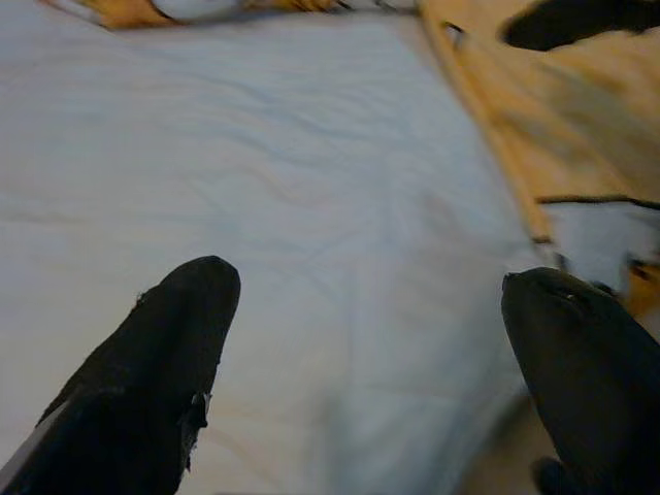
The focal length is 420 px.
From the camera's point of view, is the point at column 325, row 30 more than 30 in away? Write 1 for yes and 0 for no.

0

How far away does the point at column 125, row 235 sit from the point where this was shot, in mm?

363 mm or so.

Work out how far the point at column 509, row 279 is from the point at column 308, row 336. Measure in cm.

About 21.1 cm.

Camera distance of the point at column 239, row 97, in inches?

It's roughly 18.0 in from the lens.

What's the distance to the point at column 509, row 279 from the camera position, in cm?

Close to 10.0 cm.

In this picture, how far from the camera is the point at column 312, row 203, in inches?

Around 14.1 in.

